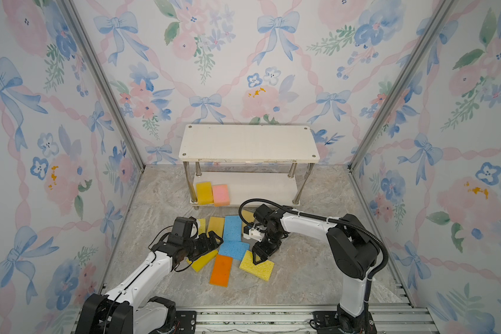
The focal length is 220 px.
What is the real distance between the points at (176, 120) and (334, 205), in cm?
86.6
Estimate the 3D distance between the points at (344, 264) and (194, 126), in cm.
70.0
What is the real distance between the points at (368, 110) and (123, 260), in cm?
125.1
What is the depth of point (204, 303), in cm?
79.9
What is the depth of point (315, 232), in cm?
58.6
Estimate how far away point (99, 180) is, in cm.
88.6
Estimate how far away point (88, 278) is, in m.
0.82
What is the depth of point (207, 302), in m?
0.80
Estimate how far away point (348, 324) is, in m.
0.65
